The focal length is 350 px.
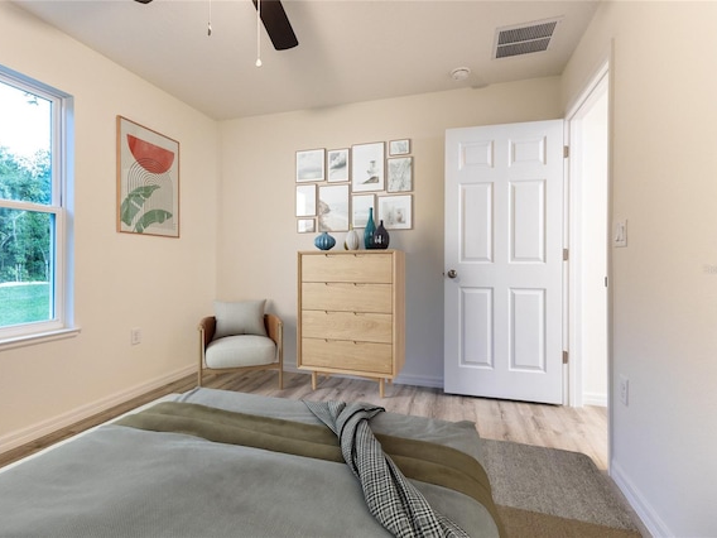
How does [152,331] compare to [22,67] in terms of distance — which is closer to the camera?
[22,67]

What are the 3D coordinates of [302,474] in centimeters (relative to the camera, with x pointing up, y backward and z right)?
(-50, -85, -14)

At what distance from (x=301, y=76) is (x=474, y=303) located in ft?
7.47

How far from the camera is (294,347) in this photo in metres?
3.47

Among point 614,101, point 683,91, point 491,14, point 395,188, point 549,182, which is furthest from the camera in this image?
point 395,188

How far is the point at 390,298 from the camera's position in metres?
2.69

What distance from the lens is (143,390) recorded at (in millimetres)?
2785

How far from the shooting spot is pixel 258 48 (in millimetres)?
2428

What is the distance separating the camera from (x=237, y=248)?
3656mm

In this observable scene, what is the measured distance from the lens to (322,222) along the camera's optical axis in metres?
3.38

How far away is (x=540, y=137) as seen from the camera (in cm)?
271

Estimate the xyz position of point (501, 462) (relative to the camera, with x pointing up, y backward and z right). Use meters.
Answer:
(-1.01, -1.87, 0.74)

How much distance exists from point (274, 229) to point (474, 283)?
77.3 inches

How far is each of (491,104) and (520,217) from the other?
104cm

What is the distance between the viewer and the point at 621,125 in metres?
1.75

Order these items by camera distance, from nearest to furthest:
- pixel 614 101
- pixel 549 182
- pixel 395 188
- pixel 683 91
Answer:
1. pixel 683 91
2. pixel 614 101
3. pixel 549 182
4. pixel 395 188

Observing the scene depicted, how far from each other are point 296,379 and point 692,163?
2.97 m

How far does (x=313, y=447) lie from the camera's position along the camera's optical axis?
3.29ft

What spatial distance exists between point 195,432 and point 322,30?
2379 mm

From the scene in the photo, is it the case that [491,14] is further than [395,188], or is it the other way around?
[395,188]

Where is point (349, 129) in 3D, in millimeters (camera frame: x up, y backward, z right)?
(1308, -3319, -95)

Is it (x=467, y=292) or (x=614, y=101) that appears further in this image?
(x=467, y=292)

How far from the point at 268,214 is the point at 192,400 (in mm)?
2455
